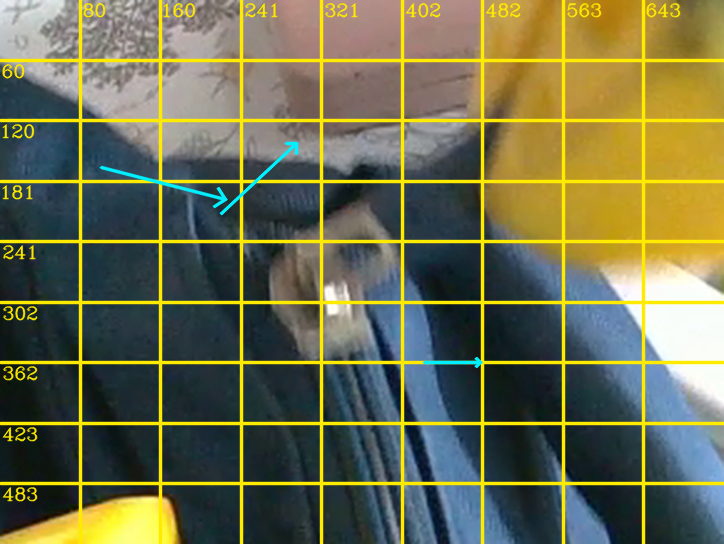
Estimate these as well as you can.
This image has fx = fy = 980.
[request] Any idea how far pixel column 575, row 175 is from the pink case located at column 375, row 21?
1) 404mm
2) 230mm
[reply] 2
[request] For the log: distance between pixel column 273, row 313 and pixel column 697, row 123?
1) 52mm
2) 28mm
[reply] 1
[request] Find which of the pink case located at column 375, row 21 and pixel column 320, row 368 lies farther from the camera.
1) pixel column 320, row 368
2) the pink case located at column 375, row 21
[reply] 2
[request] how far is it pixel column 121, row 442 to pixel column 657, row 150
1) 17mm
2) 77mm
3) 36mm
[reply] 2
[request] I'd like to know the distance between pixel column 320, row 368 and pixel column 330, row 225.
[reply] 15mm
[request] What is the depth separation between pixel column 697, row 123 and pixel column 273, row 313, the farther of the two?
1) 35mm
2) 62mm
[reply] 1
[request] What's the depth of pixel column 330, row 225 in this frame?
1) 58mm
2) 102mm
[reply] 2
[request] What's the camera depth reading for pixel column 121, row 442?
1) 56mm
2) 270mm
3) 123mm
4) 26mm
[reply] 3
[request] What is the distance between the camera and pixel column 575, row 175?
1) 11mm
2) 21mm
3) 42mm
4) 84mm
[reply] 4
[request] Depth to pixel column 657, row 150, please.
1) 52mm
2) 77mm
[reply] 2
